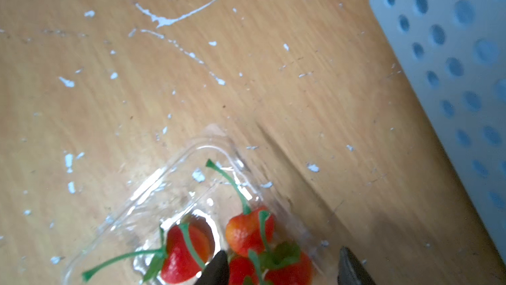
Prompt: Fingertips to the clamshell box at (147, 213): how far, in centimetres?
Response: 8.9 centimetres.

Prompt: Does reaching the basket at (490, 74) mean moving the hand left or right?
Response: Right.

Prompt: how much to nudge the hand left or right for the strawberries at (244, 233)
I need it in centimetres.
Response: Left by 1.7 centimetres.

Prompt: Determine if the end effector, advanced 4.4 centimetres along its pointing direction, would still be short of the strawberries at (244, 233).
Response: No.

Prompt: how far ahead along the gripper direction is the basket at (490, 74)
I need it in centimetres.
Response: 1.8 centimetres.

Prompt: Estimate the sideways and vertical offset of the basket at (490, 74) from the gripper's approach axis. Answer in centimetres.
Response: Right by 7.6 centimetres and up by 7.0 centimetres.

